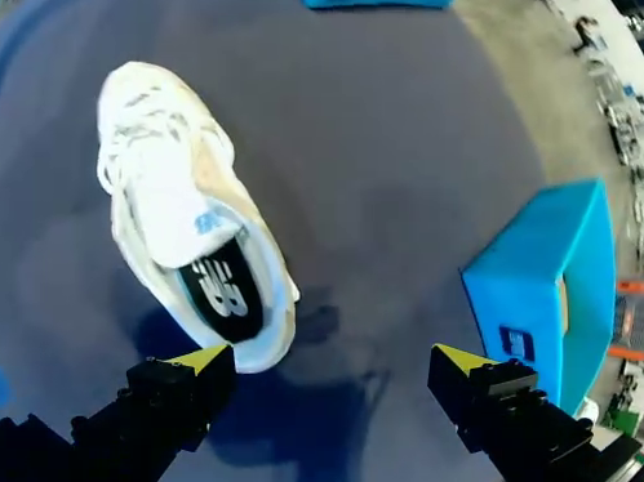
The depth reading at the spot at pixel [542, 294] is 20.3 centimeters.
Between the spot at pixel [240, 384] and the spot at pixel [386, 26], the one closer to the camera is the spot at pixel [240, 384].
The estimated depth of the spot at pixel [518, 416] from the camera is 4.6 centimeters.
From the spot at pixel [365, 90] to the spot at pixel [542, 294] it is 30.1 centimeters.
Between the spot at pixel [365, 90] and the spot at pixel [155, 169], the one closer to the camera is the spot at pixel [155, 169].
